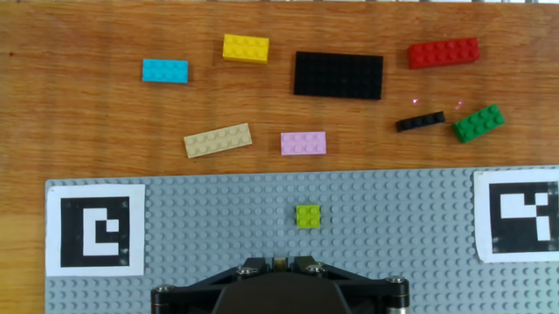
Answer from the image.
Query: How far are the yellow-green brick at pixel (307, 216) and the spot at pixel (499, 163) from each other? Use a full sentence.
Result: The vector from the yellow-green brick at pixel (307, 216) to the spot at pixel (499, 163) has a length of 14.6 centimetres.
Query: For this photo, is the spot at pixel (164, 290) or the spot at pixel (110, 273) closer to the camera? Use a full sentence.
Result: Of the spot at pixel (110, 273) and the spot at pixel (164, 290), the one nearer the lens is the spot at pixel (164, 290).
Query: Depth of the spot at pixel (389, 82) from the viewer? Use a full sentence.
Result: The camera is separated from the spot at pixel (389, 82) by 29.3 centimetres.
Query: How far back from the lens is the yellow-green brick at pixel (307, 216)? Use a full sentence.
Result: Relative to the camera, the yellow-green brick at pixel (307, 216) sits at a depth of 27.8 centimetres.
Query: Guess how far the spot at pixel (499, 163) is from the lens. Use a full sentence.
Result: The picture puts the spot at pixel (499, 163) at a depth of 28.9 centimetres.
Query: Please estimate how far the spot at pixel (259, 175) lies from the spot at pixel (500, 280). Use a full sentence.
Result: Measured point to point, the spot at pixel (259, 175) and the spot at pixel (500, 280) are 18.7 centimetres apart.
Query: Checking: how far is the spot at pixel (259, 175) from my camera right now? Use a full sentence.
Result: The z-distance from the camera to the spot at pixel (259, 175) is 28.7 centimetres.
